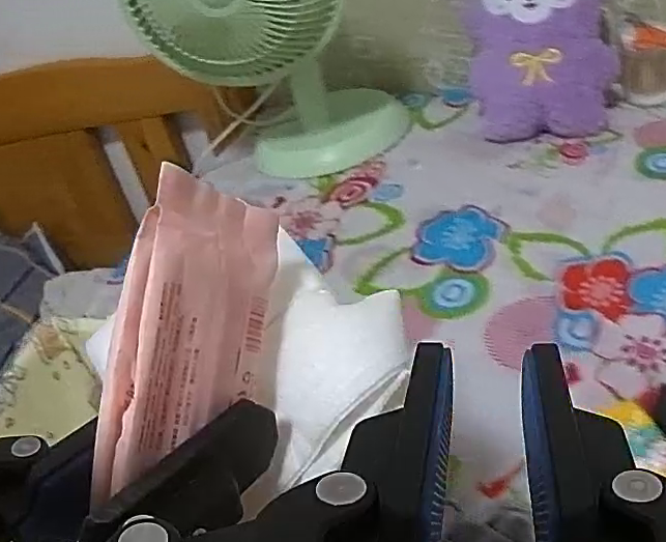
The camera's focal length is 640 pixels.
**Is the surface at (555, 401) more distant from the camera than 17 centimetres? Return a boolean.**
False

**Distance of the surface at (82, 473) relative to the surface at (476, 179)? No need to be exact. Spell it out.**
Forty-seven centimetres.

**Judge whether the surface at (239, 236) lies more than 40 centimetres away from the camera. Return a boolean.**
False

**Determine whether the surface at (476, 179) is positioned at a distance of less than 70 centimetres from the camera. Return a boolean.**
True

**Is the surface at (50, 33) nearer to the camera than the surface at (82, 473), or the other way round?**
The surface at (82, 473).

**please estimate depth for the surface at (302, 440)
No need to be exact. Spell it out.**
Fifteen centimetres.

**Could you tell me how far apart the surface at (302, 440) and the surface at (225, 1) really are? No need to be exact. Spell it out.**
Forty-three centimetres.

